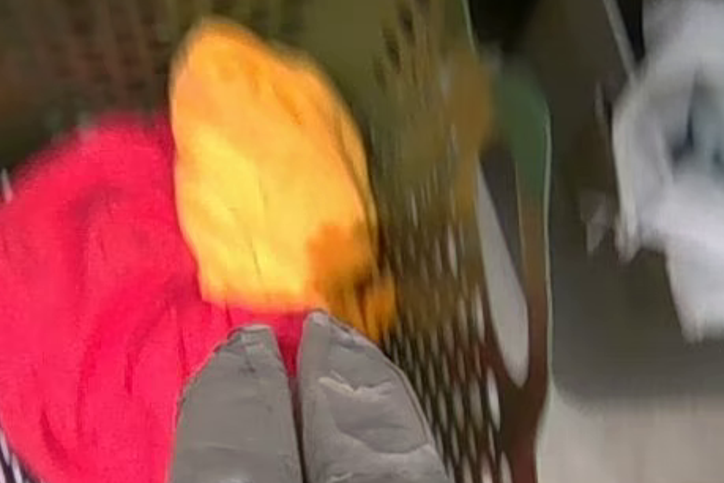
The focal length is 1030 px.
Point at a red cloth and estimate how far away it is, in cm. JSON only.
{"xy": [100, 324], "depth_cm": 57.6}
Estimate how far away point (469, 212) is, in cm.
46.3
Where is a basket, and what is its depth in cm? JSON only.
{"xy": [30, 24], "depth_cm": 51.5}
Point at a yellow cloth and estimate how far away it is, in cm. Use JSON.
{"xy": [275, 210], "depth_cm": 59.1}
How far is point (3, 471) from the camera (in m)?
0.575
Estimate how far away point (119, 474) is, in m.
0.599
